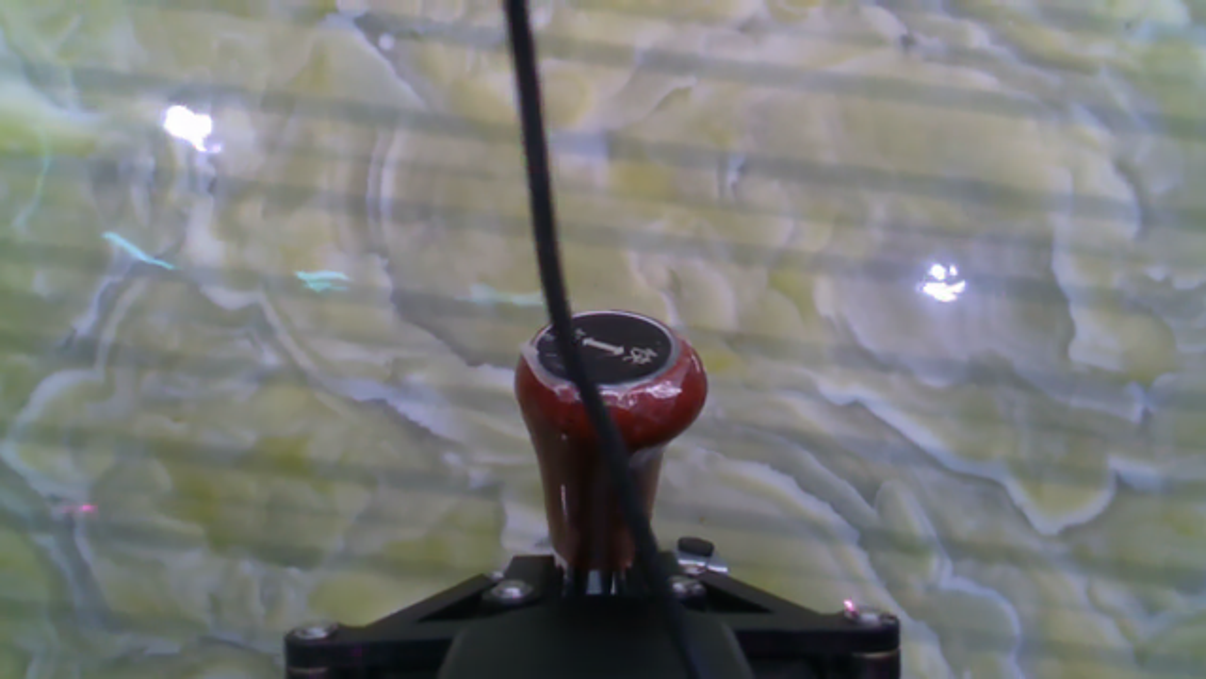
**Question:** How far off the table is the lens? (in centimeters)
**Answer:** around 38.4 cm

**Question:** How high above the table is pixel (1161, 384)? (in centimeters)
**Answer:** around 0.0 cm

